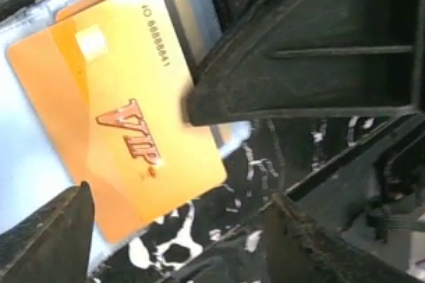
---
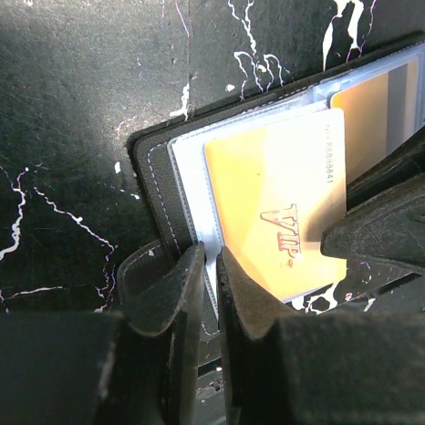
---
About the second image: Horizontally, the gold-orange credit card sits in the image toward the right.
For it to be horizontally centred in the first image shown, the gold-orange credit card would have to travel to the right.
